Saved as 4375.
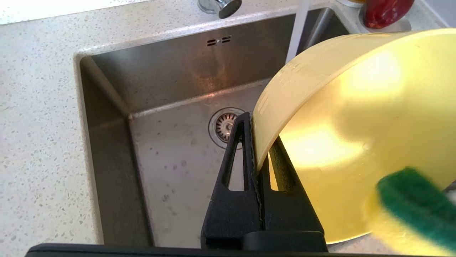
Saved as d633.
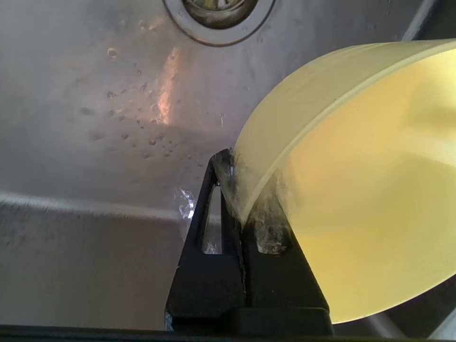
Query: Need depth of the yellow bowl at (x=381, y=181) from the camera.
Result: 169 millimeters
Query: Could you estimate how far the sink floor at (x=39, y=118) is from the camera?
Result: 280 millimeters
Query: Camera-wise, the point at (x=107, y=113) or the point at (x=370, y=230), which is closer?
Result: The point at (x=370, y=230)
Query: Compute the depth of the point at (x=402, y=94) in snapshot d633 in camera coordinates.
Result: 148 millimeters
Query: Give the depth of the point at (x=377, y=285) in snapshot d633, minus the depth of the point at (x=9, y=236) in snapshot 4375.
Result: -115 millimeters
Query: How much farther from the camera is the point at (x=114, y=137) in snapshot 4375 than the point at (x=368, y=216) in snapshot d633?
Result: 256 millimeters
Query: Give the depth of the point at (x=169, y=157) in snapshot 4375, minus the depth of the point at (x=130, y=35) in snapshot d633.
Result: 253 millimeters
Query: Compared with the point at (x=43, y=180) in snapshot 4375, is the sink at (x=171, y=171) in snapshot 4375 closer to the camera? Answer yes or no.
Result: No
